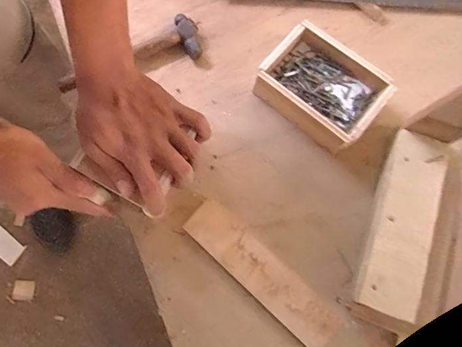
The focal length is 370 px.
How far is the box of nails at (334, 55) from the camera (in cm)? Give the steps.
Edges: (274, 49), (371, 124)
True span ≈ 14.2 cm
Span in the image = sqrt((371 - 274)^2 + (124 - 49)^2) = 123 px
Distance from the camera = focal length * true span / span in the image = 370 * 14.2 / 123 = 42.7 cm
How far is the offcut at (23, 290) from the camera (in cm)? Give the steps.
Edges: (11, 290), (34, 290)
True span ≈ 7.0 cm
Span in the image = 34 - 11 = 23 px
Distance from the camera = focal length * true span / span in the image = 370 * 7.0 / 23 = 112.6 cm
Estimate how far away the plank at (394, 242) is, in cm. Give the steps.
Edges: (423, 136), (381, 321)
True span ≈ 19.3 cm
Span in the image = sqrt((423 - 381)^2 + (321 - 136)^2) = 190 px
Distance from the camera = focal length * true span / span in the image = 370 * 19.3 / 190 = 37.6 cm
